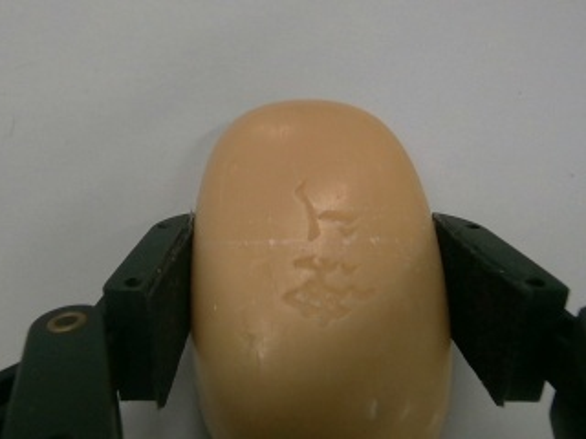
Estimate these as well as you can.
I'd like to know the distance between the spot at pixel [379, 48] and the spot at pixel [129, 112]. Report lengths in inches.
3.4 in
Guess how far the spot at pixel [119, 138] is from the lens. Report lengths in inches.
4.8 in
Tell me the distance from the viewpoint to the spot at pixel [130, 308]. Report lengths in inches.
2.5 in
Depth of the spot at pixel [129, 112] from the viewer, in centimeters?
12.5 cm
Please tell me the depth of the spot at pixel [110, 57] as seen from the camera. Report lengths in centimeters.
13.2 cm
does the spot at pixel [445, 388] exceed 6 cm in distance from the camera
Yes
